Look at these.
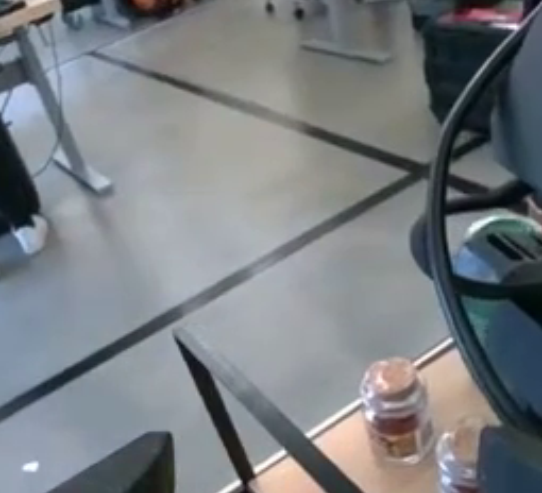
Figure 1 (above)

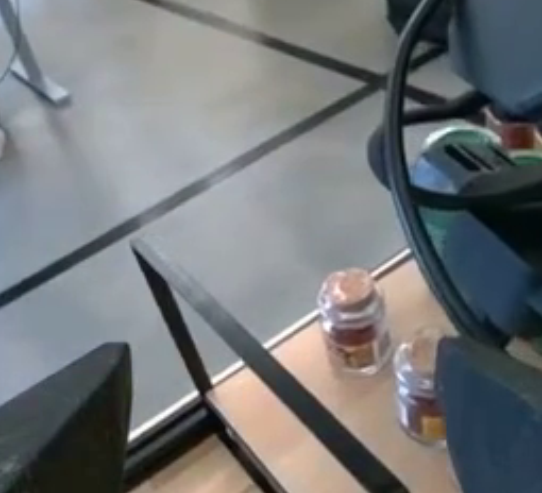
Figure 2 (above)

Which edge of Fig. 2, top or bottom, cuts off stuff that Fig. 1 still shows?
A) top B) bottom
A)
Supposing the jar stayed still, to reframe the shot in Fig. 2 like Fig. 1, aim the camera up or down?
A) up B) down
A)
